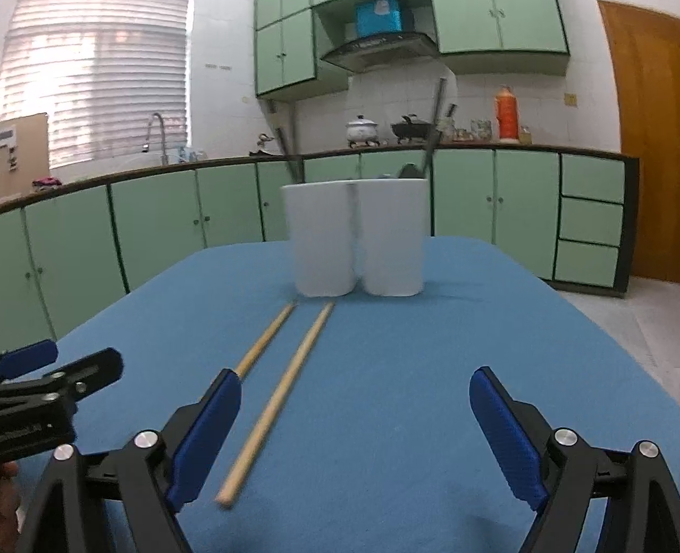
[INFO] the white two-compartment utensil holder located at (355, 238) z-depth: 0.35 m
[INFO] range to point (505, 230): 1.62 m
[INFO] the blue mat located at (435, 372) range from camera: 0.21 m
